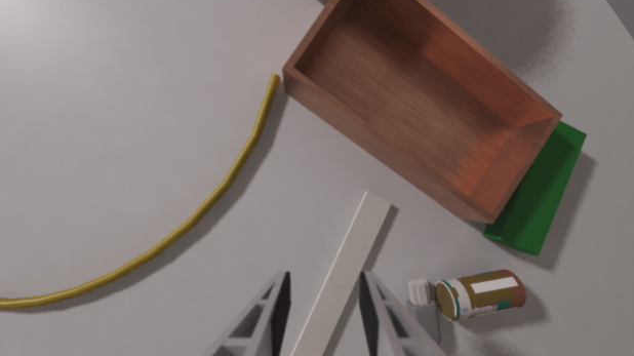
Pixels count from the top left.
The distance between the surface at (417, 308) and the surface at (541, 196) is 0.114 meters.
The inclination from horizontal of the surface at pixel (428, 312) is 0°.
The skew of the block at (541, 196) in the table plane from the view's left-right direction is 68°.
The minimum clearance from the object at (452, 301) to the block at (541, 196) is 0.016 meters.
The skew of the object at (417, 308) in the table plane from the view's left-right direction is 80°.
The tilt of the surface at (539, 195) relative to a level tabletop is 0°.
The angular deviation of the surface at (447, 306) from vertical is 0°.
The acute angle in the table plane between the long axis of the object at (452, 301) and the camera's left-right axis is 7°.
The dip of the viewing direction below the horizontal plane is 85°.
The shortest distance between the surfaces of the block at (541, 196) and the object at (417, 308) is 0.055 meters.
